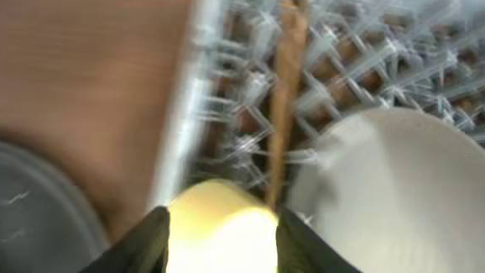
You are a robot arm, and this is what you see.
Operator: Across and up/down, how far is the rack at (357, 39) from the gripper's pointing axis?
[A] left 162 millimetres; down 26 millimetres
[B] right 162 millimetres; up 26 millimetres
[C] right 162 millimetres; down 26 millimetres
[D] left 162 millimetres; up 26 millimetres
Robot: B
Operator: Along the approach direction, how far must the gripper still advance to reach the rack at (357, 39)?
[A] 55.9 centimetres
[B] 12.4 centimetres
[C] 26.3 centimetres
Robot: C
